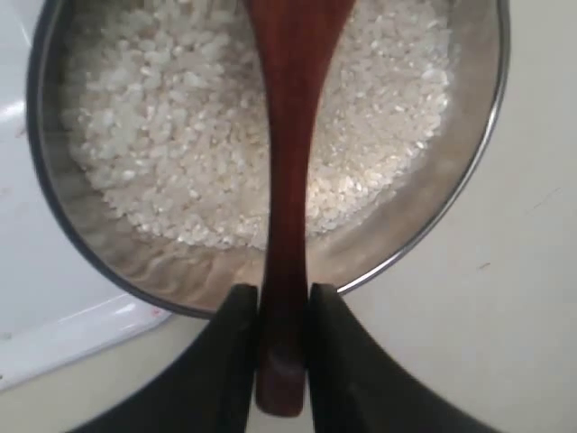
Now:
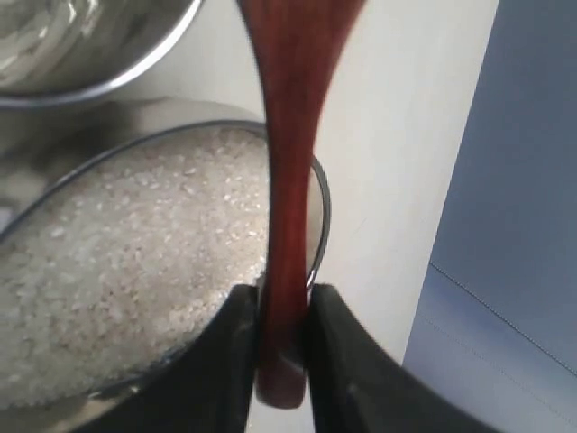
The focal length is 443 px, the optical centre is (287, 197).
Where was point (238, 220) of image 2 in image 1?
[384, 85]
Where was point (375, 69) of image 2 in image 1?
out of view
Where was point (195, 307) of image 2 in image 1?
[321, 188]
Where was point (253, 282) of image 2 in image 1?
[393, 181]
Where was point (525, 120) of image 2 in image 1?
out of view
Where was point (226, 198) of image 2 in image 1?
[374, 46]
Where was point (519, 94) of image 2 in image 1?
out of view
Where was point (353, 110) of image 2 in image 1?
[552, 25]
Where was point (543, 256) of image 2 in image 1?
out of view
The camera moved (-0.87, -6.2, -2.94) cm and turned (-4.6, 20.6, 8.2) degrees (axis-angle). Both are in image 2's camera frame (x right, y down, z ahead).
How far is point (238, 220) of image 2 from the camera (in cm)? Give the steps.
Same point in image 1: (384, 85)
Lens distortion: small
Corrected for the turn = (384, 85) rotated by (4.6, -20.6, -8.2) degrees = (204, 46)
Shift in y = 46 - 220 = -174 px
Pixels from centre = 46 - 197 = -151 px
Depth = (focal length * move down - pixels from centre * move ahead) / shift = (443 * (-6.2) - (-151) * (-2.94)) / (-174) = (-2746.6 - 443.94) / (-174) = -3190.54 / (-174) = 18.3 cm
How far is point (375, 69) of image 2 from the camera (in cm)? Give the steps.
Same point in image 1: out of view, so can't triangulate
Estimated depth ≈ 26.4 cm
